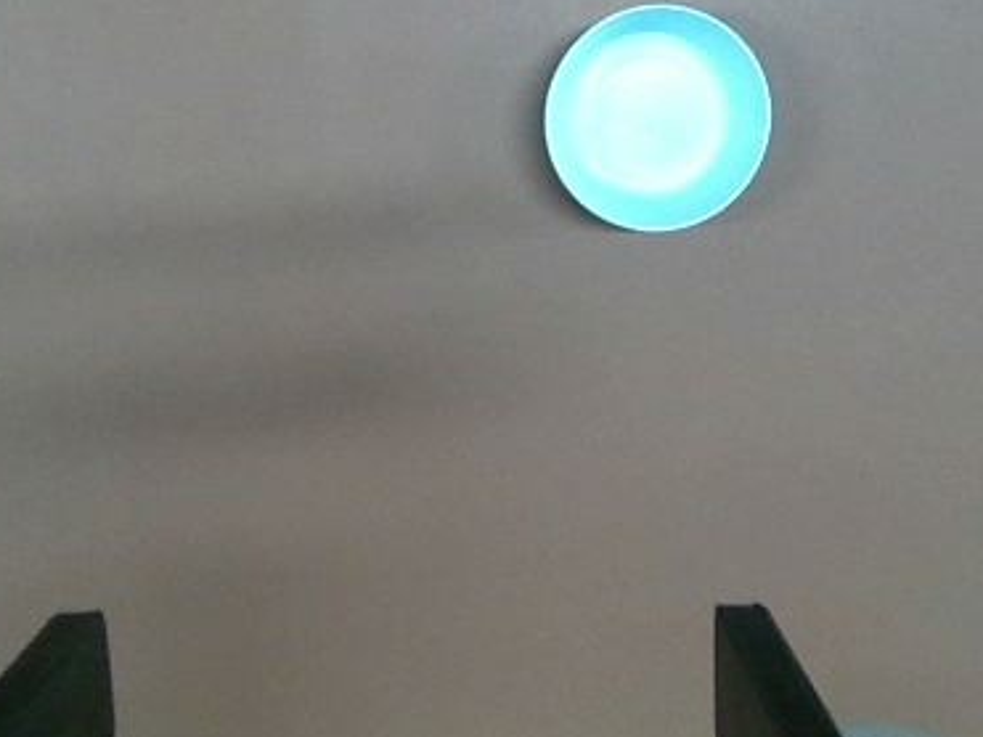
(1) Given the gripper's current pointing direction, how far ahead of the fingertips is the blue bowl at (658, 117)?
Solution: 42.3 centimetres
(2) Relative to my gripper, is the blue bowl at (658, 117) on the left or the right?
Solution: Right
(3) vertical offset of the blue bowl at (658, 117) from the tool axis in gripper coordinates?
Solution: Up: 8.6 centimetres
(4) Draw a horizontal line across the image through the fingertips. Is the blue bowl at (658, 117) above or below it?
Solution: Above
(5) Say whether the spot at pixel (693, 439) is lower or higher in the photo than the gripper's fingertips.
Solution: Higher
